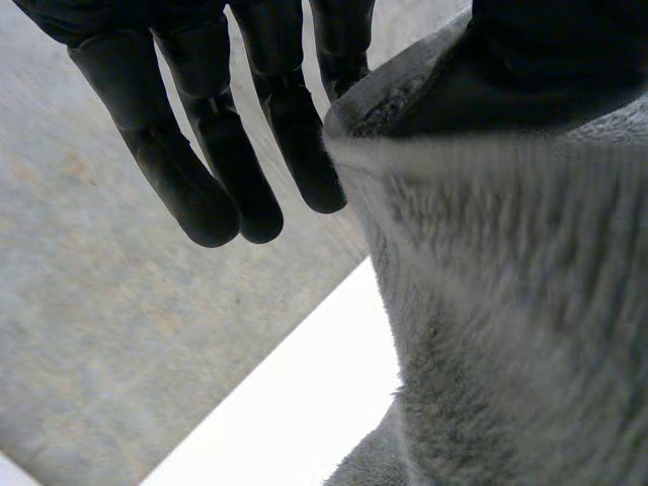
* **camera depth of the spot at pixel (x=86, y=462) (cm):** 56.3
* **camera depth of the spot at pixel (x=341, y=267) (cm):** 70.3
* **camera depth of the spot at pixel (x=365, y=401) (cm):** 42.3
* **camera depth of the spot at pixel (x=179, y=320) (cm):** 61.1
* **camera depth of the spot at pixel (x=305, y=337) (cm):** 61.6
* **camera depth of the spot at pixel (x=287, y=247) (cm):** 67.1
